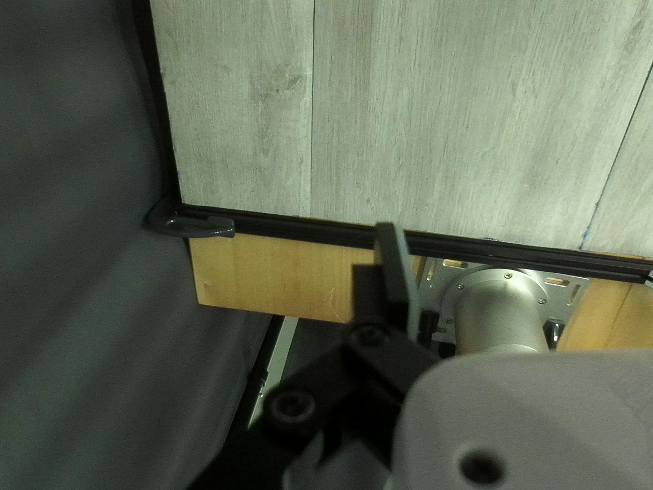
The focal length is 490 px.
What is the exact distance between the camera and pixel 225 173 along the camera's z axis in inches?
22.03

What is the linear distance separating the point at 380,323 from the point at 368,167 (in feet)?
1.41

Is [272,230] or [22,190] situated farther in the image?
[272,230]

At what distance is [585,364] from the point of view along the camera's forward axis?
0.08 meters

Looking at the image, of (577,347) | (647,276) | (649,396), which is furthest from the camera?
(577,347)

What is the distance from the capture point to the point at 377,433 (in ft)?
0.36

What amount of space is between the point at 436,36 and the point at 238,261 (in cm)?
35.1

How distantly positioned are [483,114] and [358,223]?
18.0 centimetres

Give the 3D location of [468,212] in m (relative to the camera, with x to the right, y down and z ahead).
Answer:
(0.156, -0.036, 0.535)

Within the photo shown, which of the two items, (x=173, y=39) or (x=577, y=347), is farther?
(x=577, y=347)

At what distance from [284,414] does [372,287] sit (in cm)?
4.4

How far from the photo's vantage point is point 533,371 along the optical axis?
3.05 inches

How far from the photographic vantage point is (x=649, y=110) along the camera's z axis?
1.468 ft

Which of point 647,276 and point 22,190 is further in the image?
point 647,276

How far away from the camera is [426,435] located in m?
0.07

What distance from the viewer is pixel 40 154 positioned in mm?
418

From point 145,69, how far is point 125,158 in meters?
0.10

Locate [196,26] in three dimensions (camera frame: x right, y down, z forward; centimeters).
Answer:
(-12.5, -21.1, 47.8)

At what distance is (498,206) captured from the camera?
0.53 m

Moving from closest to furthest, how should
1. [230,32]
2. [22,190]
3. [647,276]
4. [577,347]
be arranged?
[22,190], [230,32], [647,276], [577,347]

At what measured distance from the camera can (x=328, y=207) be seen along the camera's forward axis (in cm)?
56.2

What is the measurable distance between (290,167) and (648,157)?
363mm

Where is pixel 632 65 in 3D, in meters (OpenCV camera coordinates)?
(0.275, -0.161, 0.430)
